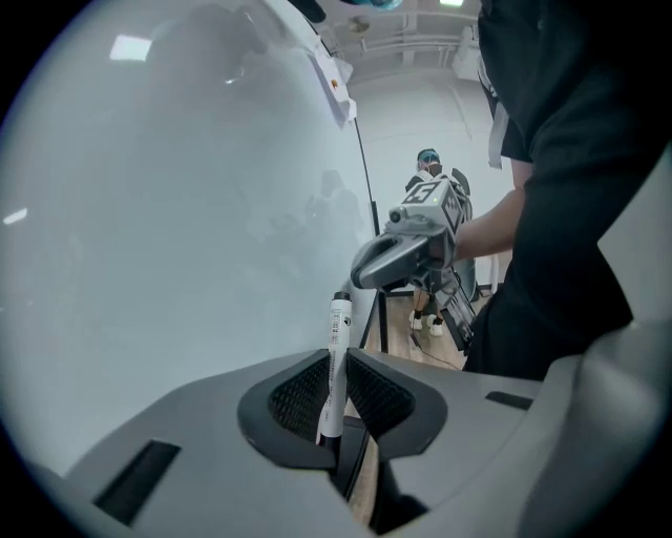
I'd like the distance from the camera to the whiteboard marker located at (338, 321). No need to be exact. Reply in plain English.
The whiteboard marker located at (338, 321) appears at a camera distance of 4 inches.
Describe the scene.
A gripper holds a white marker with a dark cap beside a large, glossy white surface. Another gray handheld device with a black-and-white square tag is held by a person in dark clothing. Another person stands in the background of a bright room with a wood-look floor.
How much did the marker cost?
Can't tell from the photo.
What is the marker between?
The marker is between the gripper's two dark jaws.
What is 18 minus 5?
It's 13.
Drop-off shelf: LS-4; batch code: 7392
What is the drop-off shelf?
The drop-off shelf is LS-4.
